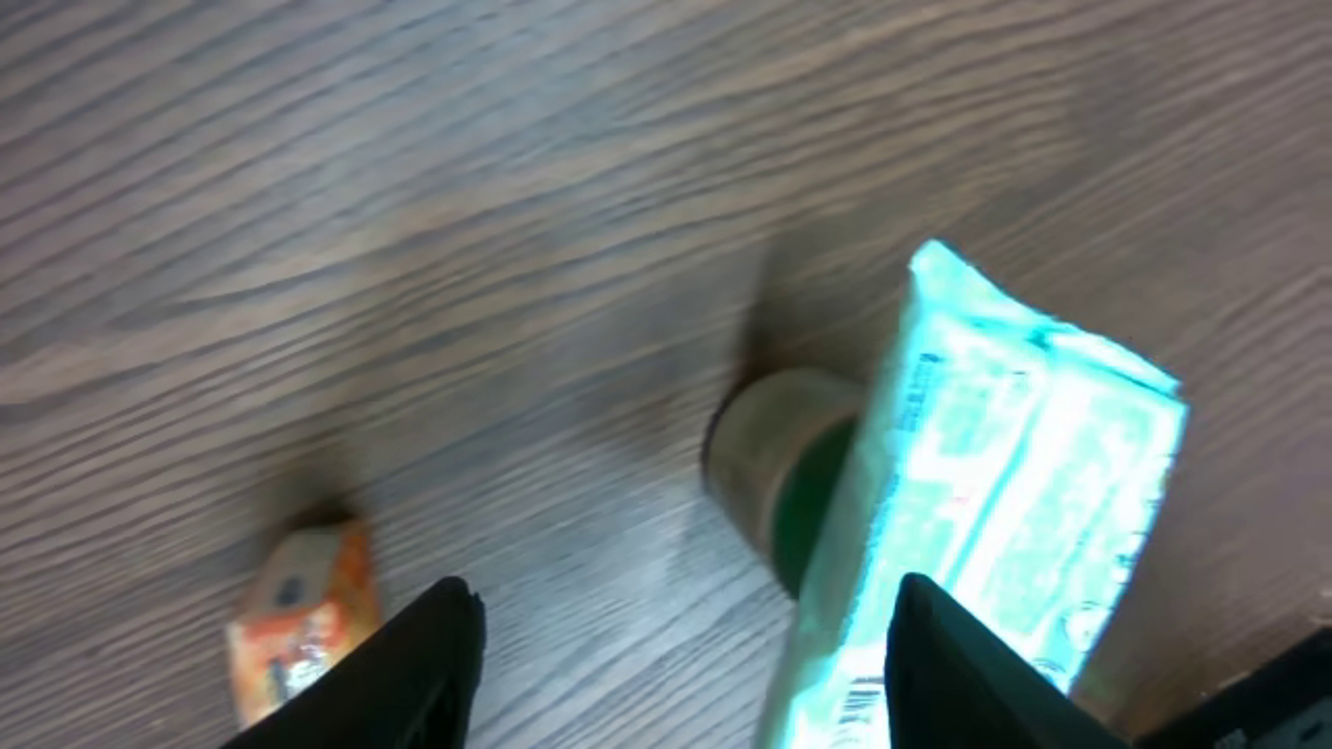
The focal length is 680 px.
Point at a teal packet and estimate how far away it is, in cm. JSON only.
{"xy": [1002, 485], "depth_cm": 14.6}
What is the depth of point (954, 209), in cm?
25.0
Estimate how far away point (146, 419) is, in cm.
19.7
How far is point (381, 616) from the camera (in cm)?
22.8
